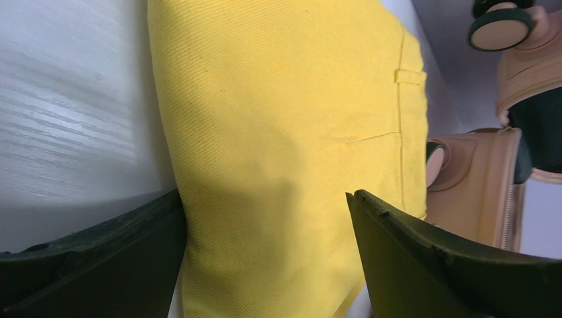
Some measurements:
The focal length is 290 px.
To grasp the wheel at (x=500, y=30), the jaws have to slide right.
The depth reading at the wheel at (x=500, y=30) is 29.5 centimeters.
